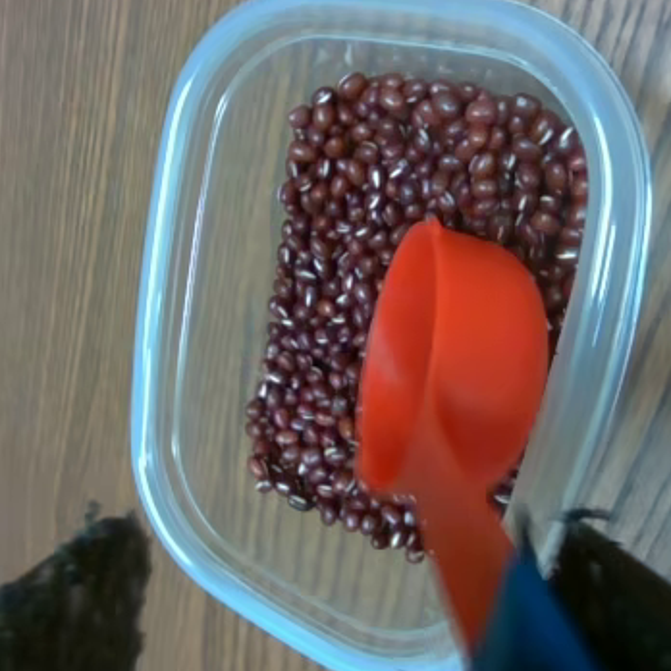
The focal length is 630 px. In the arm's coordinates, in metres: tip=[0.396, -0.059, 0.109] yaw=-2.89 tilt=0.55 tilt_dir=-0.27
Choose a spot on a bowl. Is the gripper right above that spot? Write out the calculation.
Bowl: at (334, 594)
Where the gripper would land: (535, 379)
Offset right in the picture ≈ -0.038 m
Offset up in the picture ≈ -0.051 m
Picture right, in the arm's axes = (cos(yaw), sin(yaw)) = (cos(-2.89), sin(-2.89)) = (-0.969, -0.249)
Picture up, in the arm's axes = (-sin(yaw), cos(yaw)) = (0.249, -0.969)
Move = offset right · picture right + offset up · picture up = -0.038 · (-0.969, -0.249) + (-0.051) · (0.249, -0.969) = (0.024, 0.059) m
Target = tip + move = (0.396, -0.059) + (0.024, 0.059) = (0.420, 0.000) m
Distance to move = √(0.024² + 0.059²) = 0.064 m
Lined up (within 0.02 m)? 0.064 ≥ 0.02, so no
